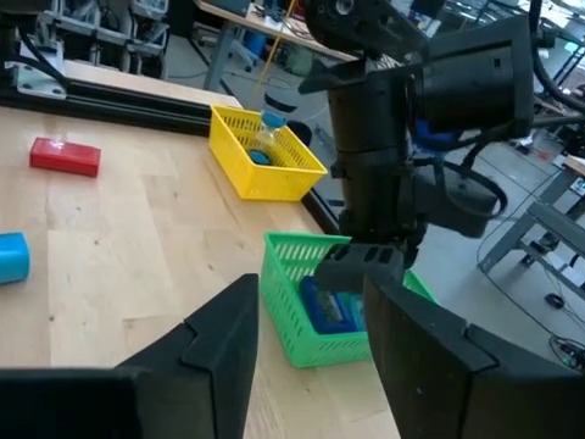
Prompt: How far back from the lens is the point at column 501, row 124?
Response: Approx. 262 millimeters.

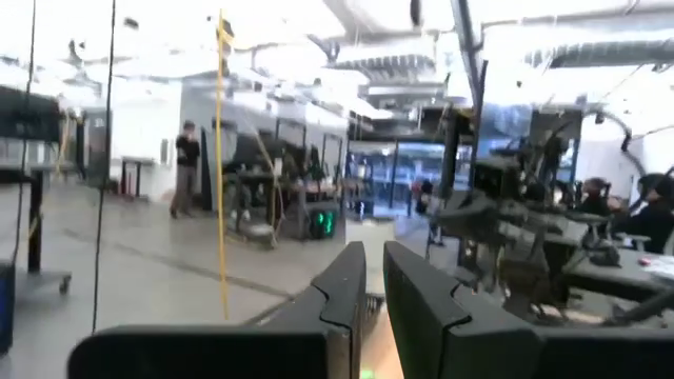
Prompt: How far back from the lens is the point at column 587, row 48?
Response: Approx. 3797 millimeters.

